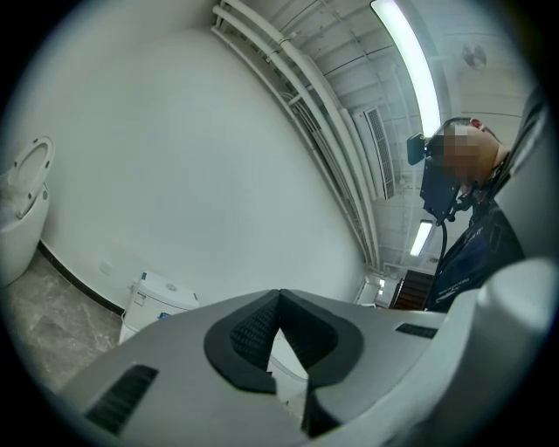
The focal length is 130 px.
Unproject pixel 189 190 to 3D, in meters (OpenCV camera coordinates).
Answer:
(-0.814, -0.279, 1.011)

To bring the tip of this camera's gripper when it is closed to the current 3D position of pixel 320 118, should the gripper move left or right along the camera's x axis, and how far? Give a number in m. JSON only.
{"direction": "right", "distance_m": 0.527}

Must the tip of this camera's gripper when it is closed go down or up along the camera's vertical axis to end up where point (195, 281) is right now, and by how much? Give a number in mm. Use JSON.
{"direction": "down", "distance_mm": 527}

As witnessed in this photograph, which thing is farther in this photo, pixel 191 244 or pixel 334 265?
pixel 334 265

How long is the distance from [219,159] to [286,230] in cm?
119.5

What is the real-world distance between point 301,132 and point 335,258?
8.848 feet

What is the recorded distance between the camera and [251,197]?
1.43 meters

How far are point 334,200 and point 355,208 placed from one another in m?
0.51

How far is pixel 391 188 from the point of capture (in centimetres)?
189.4

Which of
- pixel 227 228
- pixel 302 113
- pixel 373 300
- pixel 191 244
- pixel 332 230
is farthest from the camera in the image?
pixel 373 300

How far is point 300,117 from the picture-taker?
1692mm

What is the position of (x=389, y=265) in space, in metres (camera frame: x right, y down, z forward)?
(4.086, 1.659, 4.033)

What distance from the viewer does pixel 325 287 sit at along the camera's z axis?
9.037 ft

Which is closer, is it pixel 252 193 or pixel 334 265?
pixel 252 193

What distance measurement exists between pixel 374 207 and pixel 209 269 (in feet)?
11.52

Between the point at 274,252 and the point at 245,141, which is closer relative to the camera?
the point at 245,141

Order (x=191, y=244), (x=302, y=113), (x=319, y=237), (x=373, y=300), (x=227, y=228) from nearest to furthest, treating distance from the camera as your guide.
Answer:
1. (x=191, y=244)
2. (x=227, y=228)
3. (x=302, y=113)
4. (x=319, y=237)
5. (x=373, y=300)

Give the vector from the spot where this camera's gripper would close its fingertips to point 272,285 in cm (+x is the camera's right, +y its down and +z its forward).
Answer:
(-13.4, 82.4, 161.6)

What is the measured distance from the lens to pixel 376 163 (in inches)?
67.10

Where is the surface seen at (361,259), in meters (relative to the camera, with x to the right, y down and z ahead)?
(2.996, 1.412, 4.396)

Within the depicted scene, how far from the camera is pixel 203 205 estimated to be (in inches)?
43.60

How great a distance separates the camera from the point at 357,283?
454.5cm

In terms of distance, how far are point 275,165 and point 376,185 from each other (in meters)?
1.86

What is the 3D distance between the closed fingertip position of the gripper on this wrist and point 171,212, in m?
1.26

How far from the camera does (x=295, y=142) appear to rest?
5.954 ft

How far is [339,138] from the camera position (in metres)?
1.65

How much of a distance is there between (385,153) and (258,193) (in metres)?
1.93
